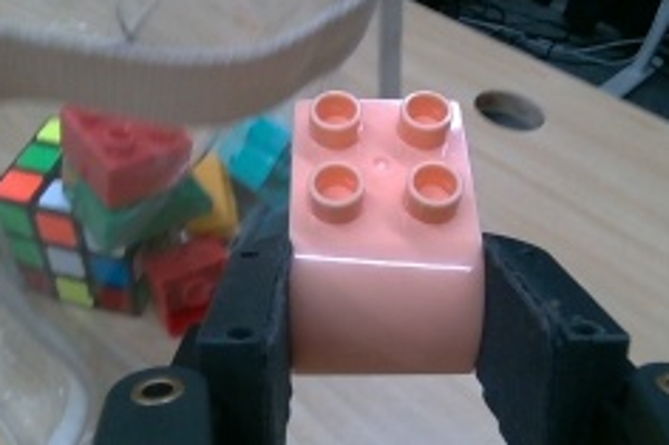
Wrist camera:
The width of the salmon-pink four-stud brick is 1.1 inches.
The salmon-pink four-stud brick has a depth from the camera of 3.5 inches.
In the real world, the longest dimension of the salmon-pink four-stud brick is about 1.7 inches.
The estimated depth of the colour-cube puzzle from the camera is 9.2 inches.
